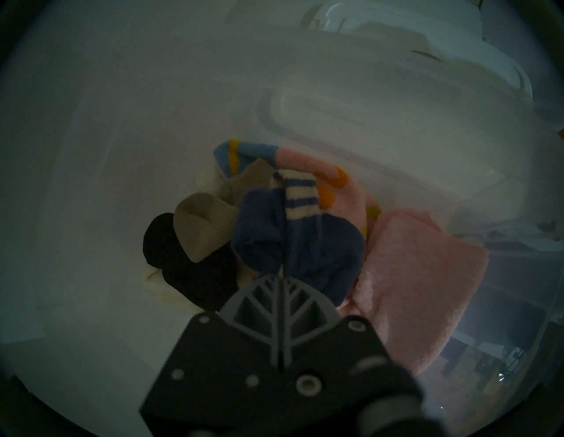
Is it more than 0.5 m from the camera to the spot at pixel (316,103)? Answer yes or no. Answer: No.
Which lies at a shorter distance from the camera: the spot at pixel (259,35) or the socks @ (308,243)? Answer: socks @ (308,243)
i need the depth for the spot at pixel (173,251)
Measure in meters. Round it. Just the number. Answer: 0.23
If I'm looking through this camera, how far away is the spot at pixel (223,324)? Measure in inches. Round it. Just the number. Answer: 3
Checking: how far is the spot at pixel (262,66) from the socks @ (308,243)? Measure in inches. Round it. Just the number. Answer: 15
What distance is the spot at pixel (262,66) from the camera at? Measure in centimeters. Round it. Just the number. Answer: 36
